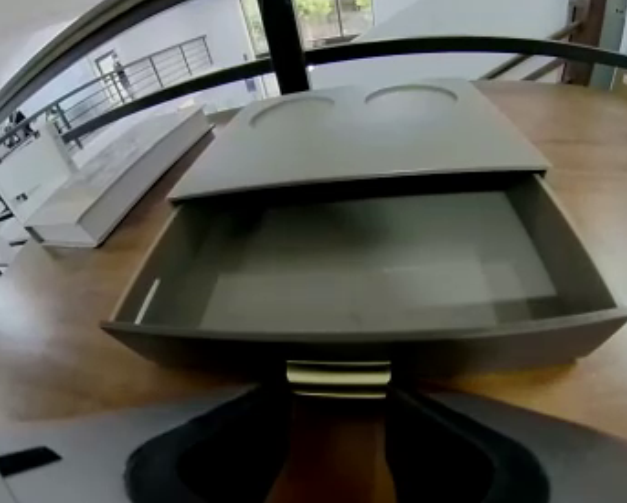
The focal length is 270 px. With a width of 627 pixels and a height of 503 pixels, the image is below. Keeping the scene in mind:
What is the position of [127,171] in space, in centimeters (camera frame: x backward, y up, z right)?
(-28.5, 9.2, -21.8)

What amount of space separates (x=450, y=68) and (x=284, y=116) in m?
1.94

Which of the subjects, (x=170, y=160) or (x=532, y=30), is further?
(x=532, y=30)

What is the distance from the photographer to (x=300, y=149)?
0.19 meters

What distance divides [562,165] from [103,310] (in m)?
0.42

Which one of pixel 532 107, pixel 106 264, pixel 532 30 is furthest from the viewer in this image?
pixel 532 30

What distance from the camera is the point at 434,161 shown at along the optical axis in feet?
0.48

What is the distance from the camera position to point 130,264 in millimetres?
231

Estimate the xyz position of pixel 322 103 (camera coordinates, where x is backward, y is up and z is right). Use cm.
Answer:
(-24.6, 14.2, 0.7)

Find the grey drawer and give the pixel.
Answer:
(371, 326)

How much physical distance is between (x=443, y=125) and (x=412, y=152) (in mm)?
46

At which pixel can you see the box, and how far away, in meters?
(364, 143), 0.176 meters

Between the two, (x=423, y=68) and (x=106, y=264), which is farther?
(x=423, y=68)

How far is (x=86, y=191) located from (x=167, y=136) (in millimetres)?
124

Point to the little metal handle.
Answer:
(339,375)

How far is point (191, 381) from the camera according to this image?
149 mm

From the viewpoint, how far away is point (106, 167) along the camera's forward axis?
0.31 m

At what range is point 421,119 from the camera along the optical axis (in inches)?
7.30

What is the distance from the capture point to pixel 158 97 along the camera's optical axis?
0.54 meters

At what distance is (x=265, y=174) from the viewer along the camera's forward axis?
0.570ft
